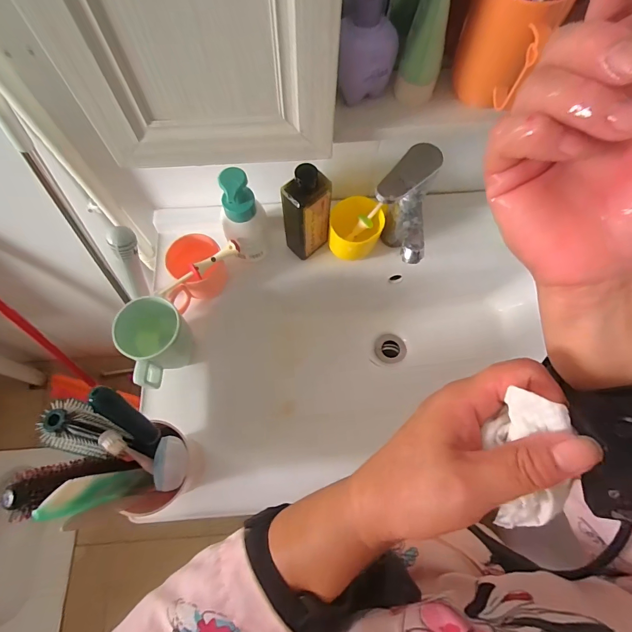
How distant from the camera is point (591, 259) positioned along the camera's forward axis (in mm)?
157

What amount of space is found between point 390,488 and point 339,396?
54.5cm

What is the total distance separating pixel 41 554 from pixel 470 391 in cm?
153.3

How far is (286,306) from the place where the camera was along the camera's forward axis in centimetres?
67.5

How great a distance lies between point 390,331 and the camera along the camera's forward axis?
71.5 centimetres

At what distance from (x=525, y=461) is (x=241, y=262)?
524 mm

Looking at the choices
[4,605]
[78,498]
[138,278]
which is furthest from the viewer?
[4,605]

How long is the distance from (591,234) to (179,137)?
1.159 ft

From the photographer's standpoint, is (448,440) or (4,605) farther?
(4,605)

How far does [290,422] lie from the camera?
0.664 meters

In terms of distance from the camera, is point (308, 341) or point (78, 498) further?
point (308, 341)

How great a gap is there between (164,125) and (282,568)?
14.52 inches

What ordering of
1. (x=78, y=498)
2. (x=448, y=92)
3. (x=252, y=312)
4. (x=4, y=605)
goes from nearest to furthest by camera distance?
(x=78, y=498) → (x=448, y=92) → (x=252, y=312) → (x=4, y=605)

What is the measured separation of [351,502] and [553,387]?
4.46 inches

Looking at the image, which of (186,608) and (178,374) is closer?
(186,608)

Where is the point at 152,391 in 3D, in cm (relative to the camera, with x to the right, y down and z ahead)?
(-23.5, 10.9, 52.5)

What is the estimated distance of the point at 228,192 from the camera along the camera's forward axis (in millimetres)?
456

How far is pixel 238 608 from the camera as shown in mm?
193

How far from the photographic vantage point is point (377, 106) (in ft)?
1.326

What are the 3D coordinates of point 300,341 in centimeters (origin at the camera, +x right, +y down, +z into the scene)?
(-2.9, 4.8, 69.4)

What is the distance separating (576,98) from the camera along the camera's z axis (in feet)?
0.448

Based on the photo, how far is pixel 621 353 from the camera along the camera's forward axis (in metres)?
0.168

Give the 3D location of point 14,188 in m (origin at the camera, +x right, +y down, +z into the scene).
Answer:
(-0.607, -0.258, 0.736)
